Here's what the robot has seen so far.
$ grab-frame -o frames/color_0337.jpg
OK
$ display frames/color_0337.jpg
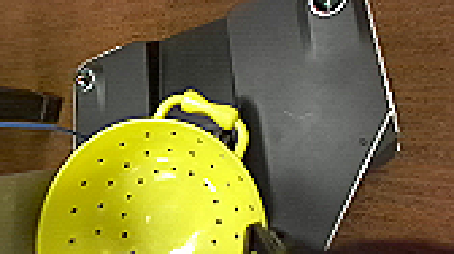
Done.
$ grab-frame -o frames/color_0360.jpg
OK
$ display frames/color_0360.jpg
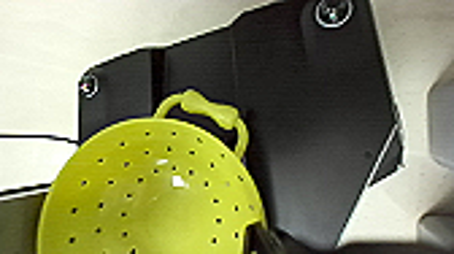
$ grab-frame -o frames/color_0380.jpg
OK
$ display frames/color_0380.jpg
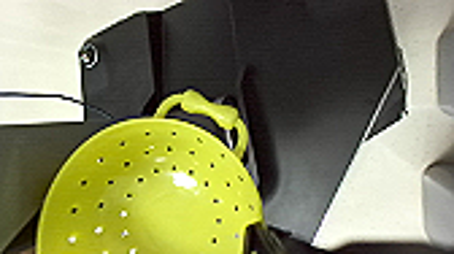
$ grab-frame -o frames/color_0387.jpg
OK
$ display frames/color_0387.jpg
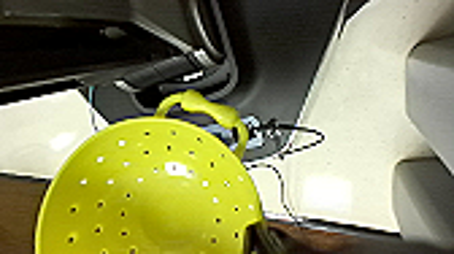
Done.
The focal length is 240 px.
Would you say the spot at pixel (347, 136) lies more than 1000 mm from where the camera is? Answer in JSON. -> {"value": false}
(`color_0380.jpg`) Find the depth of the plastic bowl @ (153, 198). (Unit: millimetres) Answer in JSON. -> {"value_mm": 156}
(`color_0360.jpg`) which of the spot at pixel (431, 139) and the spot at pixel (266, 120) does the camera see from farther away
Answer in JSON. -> {"value": "spot at pixel (431, 139)"}
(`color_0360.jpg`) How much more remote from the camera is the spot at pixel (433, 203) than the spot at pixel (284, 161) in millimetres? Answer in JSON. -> {"value_mm": 169}
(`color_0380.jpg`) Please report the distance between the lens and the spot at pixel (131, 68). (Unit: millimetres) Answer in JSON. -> {"value_mm": 531}
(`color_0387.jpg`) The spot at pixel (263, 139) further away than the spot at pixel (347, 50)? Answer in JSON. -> {"value": false}
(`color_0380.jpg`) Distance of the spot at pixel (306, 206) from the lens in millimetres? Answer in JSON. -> {"value_mm": 368}
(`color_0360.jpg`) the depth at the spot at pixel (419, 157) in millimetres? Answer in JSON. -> {"value_mm": 558}
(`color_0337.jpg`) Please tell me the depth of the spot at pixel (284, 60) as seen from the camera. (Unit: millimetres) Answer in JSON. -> {"value_mm": 407}
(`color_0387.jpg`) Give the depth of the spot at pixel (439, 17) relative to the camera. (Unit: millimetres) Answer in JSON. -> {"value_mm": 529}
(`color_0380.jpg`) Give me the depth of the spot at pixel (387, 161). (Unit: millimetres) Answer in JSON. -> {"value_mm": 598}
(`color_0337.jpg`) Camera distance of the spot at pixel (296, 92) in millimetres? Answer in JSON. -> {"value_mm": 394}
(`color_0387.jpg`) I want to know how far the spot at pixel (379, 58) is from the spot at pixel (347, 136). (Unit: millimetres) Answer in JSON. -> {"value_mm": 218}
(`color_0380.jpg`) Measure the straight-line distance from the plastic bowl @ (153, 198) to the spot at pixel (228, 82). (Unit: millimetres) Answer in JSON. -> {"value_mm": 334}
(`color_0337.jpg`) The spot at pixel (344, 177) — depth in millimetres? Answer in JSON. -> {"value_mm": 348}
